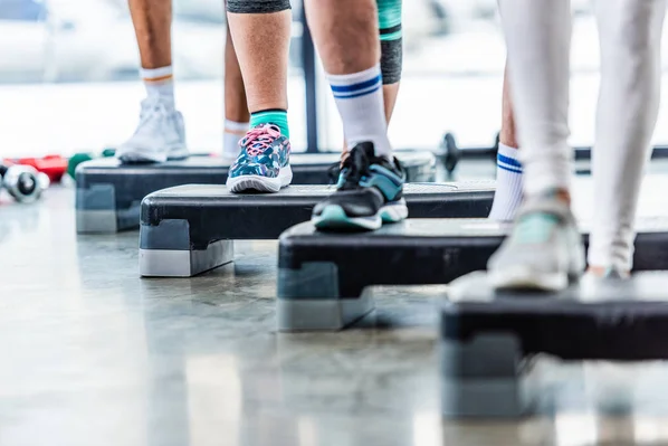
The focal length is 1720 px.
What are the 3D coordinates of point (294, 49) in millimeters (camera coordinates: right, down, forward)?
(-209, -914, 9080)

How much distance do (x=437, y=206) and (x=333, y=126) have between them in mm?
5109

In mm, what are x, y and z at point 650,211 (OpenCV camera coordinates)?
(960, -34, 5213)

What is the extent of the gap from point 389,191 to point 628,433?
112 centimetres

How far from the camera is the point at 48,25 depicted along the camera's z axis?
387 inches

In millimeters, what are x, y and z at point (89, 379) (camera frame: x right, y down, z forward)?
(-344, 221, 2425)

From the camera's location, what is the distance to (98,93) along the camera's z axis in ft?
33.4

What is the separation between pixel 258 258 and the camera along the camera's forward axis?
4203mm

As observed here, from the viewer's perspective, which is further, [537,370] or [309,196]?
[309,196]

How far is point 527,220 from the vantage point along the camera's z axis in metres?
2.19

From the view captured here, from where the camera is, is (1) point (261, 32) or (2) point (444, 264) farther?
(1) point (261, 32)

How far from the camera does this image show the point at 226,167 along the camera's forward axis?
480 centimetres

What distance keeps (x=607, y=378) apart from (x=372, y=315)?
77 cm

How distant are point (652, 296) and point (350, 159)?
0.98m

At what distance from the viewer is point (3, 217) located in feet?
19.2

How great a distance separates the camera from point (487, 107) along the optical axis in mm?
9410

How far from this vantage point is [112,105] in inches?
390

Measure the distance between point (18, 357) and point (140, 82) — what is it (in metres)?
7.43

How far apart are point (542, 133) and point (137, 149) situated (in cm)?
292

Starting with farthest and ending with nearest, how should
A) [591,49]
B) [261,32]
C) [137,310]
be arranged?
[591,49], [261,32], [137,310]

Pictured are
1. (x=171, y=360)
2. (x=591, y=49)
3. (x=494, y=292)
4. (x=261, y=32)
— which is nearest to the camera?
(x=494, y=292)

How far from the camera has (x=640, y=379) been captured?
228cm
